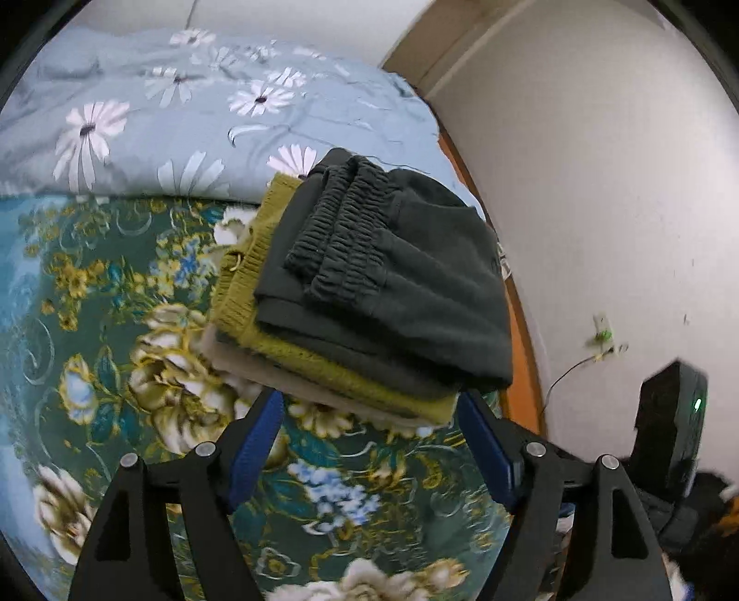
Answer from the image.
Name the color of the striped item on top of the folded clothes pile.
The item on top of the pile isn't striped; it is plain dark gray.
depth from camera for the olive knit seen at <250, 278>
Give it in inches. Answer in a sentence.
I'd estimate 8.0 inches.
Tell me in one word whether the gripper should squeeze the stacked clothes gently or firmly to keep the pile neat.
Gently
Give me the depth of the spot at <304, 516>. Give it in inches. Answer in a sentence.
The depth is 11.6 inches.
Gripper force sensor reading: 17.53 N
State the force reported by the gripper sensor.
The gripper force sensor reads 17.53 N.
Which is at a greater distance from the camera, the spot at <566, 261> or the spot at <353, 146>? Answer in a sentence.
My answer is the spot at <566, 261>.
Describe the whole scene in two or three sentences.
A stack of folded clothes lies on a green floral-patterned fabric, with light blue daisy-print fabric behind it. Two dark gripper fingers reach in from the bottom of the view. A pale wall with a cable plugged into it is on the right.
